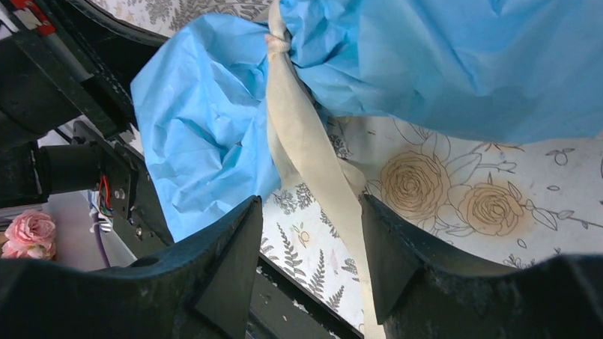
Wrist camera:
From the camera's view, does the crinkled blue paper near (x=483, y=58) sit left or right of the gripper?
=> Right
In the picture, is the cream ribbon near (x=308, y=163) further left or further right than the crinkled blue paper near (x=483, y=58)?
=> Left
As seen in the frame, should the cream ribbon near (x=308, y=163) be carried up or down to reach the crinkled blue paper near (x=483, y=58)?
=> Up
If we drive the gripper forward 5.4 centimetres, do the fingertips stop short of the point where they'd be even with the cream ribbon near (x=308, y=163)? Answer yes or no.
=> No
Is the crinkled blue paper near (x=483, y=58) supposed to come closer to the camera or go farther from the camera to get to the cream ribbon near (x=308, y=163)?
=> Farther
